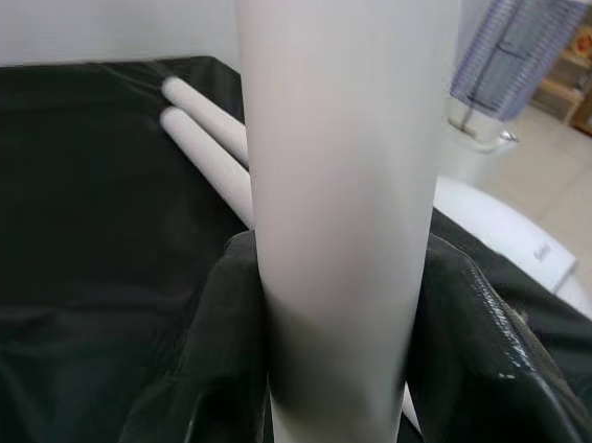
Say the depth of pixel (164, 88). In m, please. Looks like 0.433 meters.
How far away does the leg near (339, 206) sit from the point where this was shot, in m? Roughly 0.058 meters.
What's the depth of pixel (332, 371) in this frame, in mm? That's 69 millimeters.
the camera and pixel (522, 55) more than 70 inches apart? No
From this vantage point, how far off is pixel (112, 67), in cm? Maybe 45.9 centimeters.
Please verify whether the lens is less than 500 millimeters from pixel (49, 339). Yes
